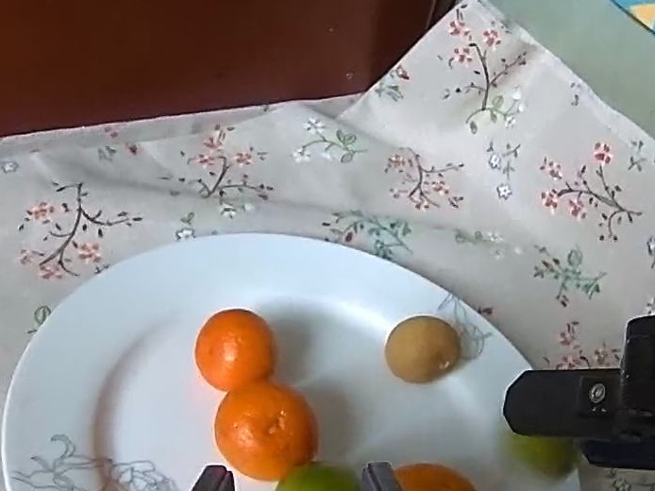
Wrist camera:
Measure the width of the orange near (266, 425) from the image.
Looks like 3.2 cm.
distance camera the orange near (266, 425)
Looks like 22.2 cm.
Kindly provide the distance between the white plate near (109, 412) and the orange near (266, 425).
Straight line: 5.9 cm.
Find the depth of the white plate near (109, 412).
It's about 24.0 cm away.
